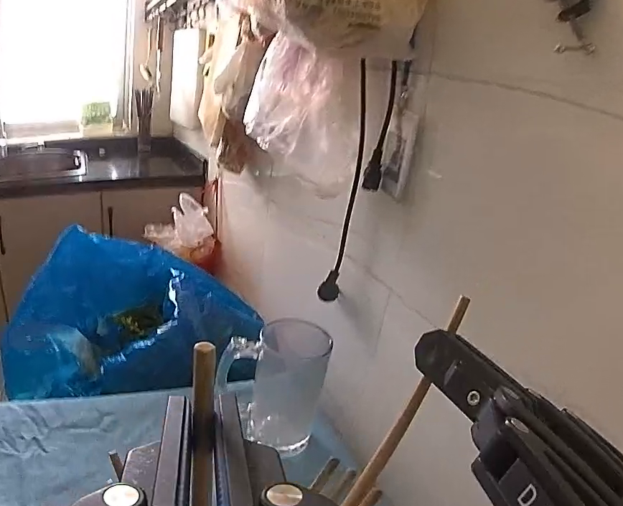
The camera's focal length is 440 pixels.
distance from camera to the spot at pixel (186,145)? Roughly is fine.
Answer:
64 in, roughly.
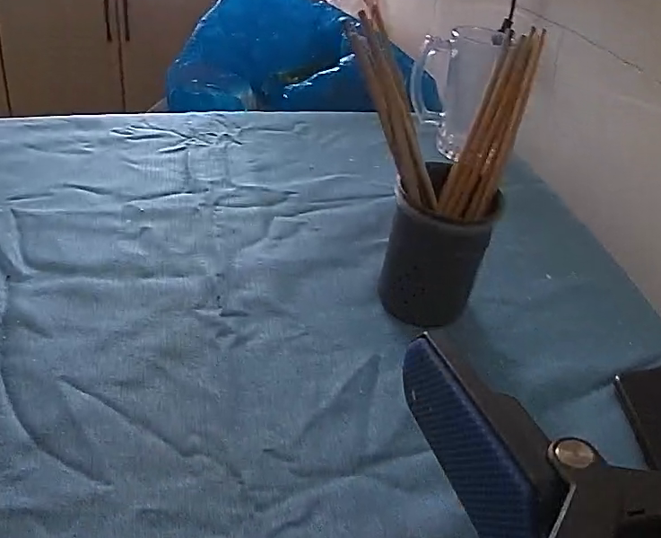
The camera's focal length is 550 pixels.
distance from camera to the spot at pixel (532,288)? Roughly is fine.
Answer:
19 in, roughly.
